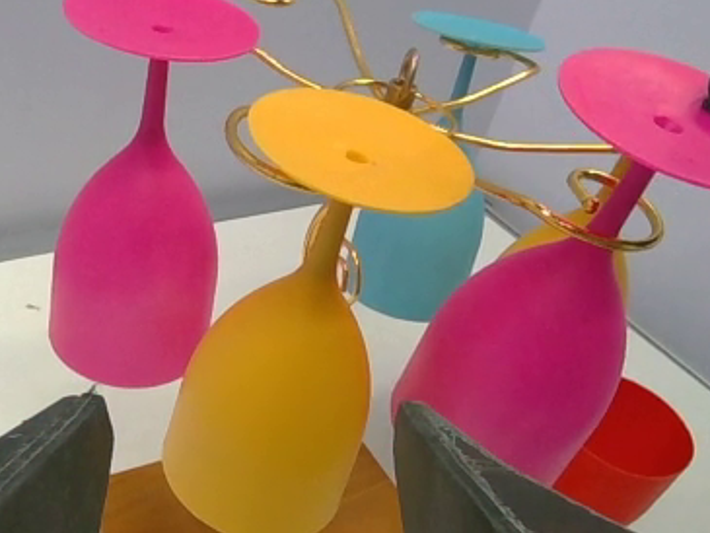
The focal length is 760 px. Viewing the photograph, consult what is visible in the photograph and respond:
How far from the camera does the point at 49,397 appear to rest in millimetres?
563

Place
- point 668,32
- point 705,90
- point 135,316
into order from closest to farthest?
point 705,90 → point 135,316 → point 668,32

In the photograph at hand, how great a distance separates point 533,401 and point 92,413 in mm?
217

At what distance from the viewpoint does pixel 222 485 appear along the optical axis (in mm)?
296

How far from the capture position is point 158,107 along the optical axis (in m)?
0.313

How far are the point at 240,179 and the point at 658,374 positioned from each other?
483mm

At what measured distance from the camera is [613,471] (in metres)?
0.434

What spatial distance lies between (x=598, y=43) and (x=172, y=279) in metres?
0.725

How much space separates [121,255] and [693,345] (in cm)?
73.7

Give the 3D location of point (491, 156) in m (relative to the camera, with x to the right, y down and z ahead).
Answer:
(0.182, -0.147, 1.074)

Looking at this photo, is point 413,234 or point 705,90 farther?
point 413,234

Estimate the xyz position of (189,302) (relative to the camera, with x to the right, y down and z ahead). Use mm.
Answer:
(-78, 17, 355)

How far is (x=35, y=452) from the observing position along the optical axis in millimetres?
103

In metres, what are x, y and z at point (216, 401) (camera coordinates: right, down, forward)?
(-0.053, 0.052, 0.285)

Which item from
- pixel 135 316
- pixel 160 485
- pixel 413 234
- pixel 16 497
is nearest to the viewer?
pixel 16 497

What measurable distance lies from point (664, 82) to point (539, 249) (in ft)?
0.268

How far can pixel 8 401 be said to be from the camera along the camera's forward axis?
1.799 feet

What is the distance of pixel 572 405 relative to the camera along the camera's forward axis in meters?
0.313

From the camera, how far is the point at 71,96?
2.186ft

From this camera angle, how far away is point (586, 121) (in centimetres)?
22.8

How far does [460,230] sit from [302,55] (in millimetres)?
402

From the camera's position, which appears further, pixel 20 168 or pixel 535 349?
pixel 20 168

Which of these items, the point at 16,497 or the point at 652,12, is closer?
the point at 16,497
